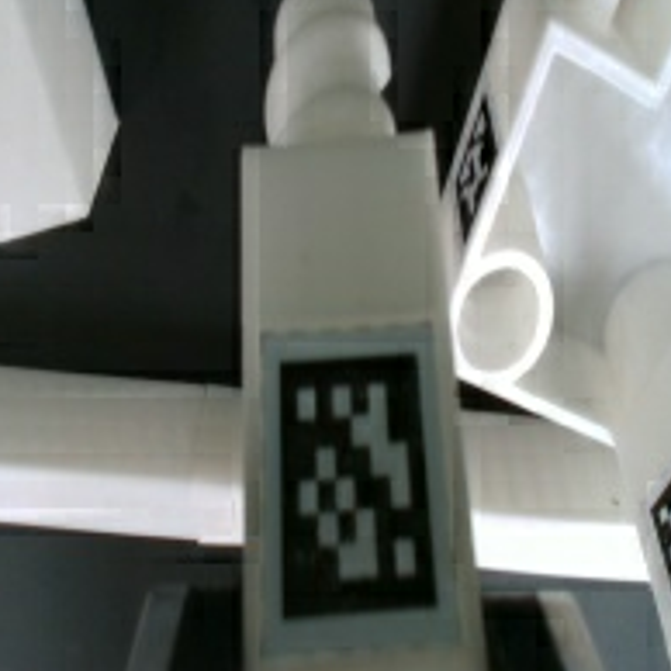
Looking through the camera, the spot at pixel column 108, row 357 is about 22 centimetres away.
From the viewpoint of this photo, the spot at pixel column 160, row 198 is 19 centimetres away.
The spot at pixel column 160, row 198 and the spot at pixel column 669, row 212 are 18 centimetres apart.
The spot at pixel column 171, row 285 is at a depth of 21 centimetres.
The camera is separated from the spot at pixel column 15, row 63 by 14 centimetres.
